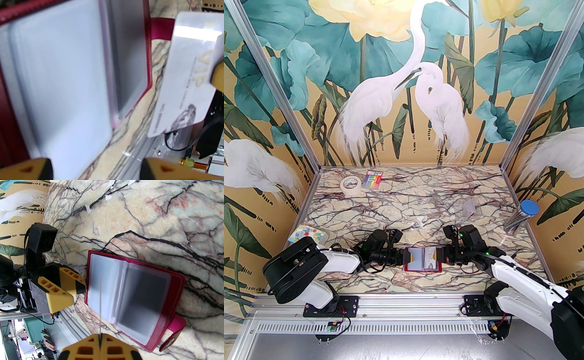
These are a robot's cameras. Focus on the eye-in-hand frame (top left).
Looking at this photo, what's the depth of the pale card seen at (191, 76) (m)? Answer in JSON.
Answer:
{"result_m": 0.14}
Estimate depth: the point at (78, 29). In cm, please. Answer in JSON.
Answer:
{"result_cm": 10}
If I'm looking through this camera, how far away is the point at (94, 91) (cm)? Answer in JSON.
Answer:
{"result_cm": 13}
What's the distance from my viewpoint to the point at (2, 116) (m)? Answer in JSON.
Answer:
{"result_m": 0.08}
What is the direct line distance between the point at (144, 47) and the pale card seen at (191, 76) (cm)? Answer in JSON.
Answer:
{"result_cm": 6}
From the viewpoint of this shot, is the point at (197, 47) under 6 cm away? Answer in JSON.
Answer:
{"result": false}
